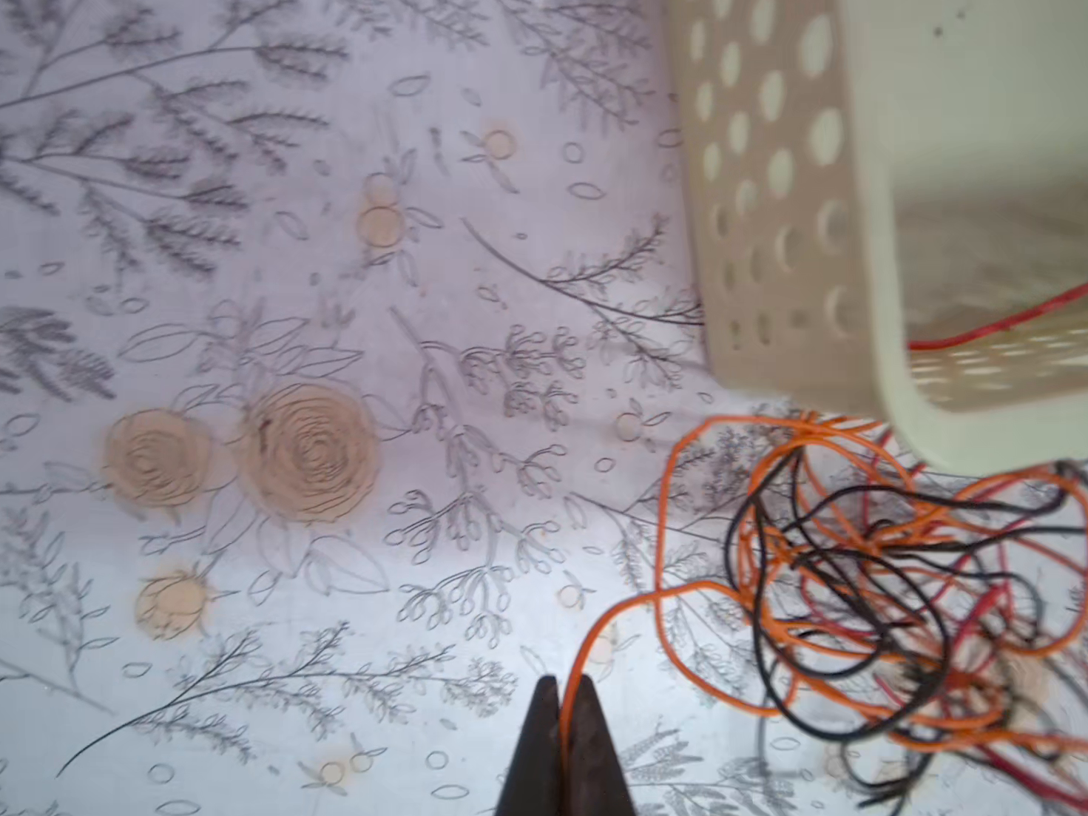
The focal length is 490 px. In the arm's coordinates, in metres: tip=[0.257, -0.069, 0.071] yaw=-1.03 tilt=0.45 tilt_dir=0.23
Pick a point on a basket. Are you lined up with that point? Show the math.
Basket: at (964, 125)
Going straight down, the gripper lands at: (529, 579)
Offset right in the picture ≈ 0.148 m
Offset up in the picture ≈ 0.141 m
Picture right, in the arm's axes = (cos(yaw), sin(yaw)) = (cos(-1.03), sin(-1.03)) = (0.515, -0.857)
Picture up, in the arm's axes = (-sin(yaw), cos(yaw)) = (0.857, 0.515)
Move = offset right × picture right + offset up × picture up = 0.148 × (0.515, -0.857) + 0.141 × (0.857, 0.515) = (0.197, -0.054) m
New position = tip + move = (0.257, -0.069) + (0.197, -0.054) = (0.454, -0.123) m
Length of the move = √(0.197² + (-0.054)²) = 0.204 m
Lined up (within 0.02 m)? 0.204 ≥ 0.02, so no
